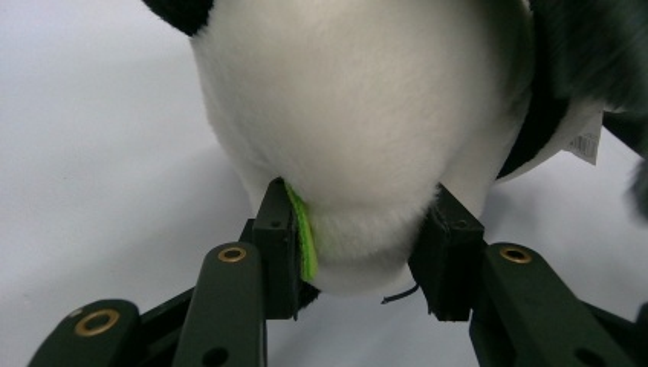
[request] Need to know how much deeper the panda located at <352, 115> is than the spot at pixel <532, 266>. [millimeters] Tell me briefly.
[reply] 24 millimeters more distance.
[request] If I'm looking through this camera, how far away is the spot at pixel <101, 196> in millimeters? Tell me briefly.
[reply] The camera is 139 millimeters from the spot at pixel <101, 196>.
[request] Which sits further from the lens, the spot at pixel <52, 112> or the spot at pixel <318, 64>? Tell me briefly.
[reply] The farther one is the spot at pixel <52, 112>.
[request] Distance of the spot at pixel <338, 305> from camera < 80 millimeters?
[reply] no
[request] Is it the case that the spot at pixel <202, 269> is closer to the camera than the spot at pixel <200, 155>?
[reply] yes
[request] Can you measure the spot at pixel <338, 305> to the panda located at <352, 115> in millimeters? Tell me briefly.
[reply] Somewhere around 98 millimeters.
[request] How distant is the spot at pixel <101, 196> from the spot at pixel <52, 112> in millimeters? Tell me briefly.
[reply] They're about 50 millimeters apart.
